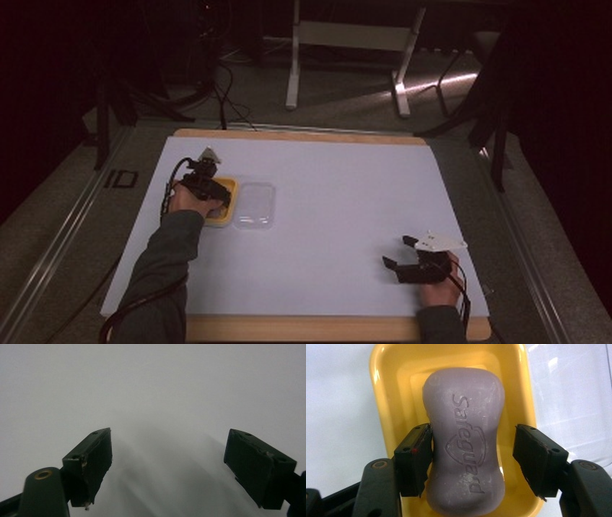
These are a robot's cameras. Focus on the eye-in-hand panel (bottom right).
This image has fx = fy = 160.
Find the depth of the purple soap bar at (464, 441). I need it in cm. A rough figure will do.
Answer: Around 8 cm.
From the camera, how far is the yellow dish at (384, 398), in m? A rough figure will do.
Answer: Depth: 0.09 m.
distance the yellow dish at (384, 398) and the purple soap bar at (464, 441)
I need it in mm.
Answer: Just about 50 mm.
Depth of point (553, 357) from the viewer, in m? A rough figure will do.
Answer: About 0.13 m from the camera.
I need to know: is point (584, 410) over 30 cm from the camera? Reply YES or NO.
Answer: NO
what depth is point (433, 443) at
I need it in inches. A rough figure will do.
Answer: Close to 3 in.
